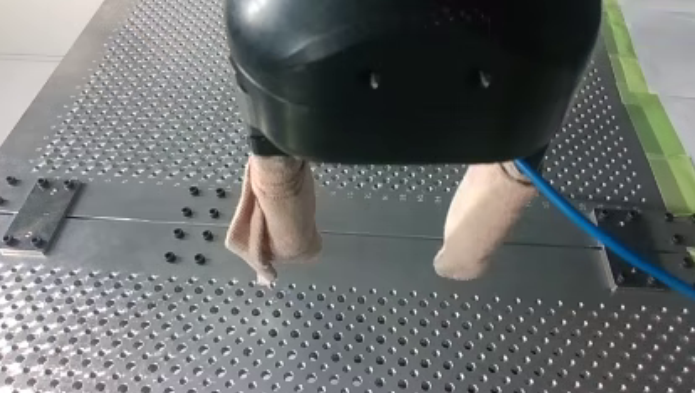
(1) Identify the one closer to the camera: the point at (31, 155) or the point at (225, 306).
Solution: point at (225, 306)
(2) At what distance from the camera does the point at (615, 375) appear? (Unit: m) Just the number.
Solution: 0.445
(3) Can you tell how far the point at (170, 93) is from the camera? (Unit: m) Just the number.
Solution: 0.699
